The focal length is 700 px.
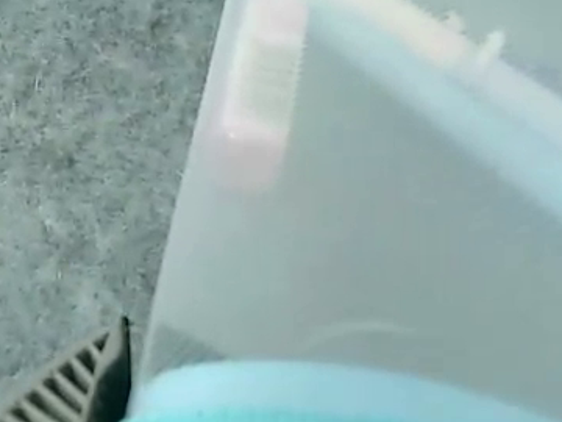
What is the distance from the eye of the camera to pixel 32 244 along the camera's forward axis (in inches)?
8.13

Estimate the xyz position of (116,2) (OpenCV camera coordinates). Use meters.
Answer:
(-0.058, -0.073, 0.247)

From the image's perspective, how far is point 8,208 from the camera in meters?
0.211

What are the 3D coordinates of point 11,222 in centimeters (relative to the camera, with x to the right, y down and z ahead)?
(-8.2, 0.3, 20.9)

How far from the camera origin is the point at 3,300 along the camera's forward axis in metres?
0.199

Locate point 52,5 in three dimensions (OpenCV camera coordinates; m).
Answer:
(-0.080, -0.072, 0.244)

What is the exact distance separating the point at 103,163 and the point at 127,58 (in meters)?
0.041

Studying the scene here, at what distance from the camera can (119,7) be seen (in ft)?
0.806

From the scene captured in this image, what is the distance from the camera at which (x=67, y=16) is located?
24.3 centimetres

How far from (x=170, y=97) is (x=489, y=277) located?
11.9cm

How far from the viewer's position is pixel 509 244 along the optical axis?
0.550 feet

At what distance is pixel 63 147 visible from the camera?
0.221 metres

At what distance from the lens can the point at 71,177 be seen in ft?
0.711

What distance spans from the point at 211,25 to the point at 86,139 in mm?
60

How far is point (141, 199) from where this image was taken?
215 mm
